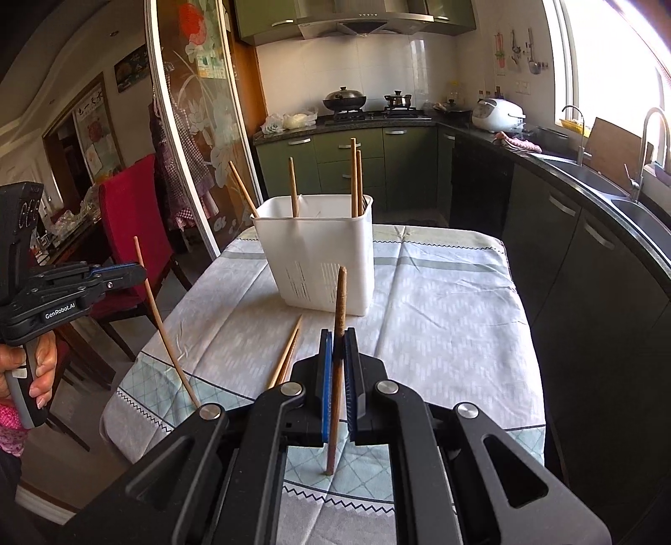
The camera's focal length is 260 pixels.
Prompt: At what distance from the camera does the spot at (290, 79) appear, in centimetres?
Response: 167.4 centimetres

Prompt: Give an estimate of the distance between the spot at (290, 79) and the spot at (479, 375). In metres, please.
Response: 2.329 metres

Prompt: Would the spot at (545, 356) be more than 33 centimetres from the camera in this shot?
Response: yes

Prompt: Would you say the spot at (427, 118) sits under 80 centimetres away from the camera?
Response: no

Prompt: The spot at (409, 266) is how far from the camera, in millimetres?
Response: 430 millimetres

